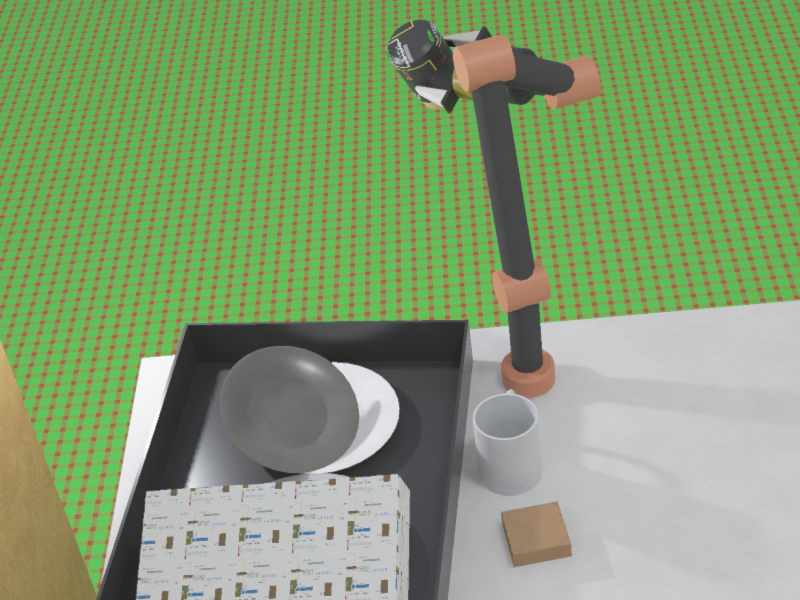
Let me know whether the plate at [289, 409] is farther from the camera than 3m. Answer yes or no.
no
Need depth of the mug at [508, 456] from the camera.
1.87m
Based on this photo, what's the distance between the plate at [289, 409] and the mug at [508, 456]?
0.32m
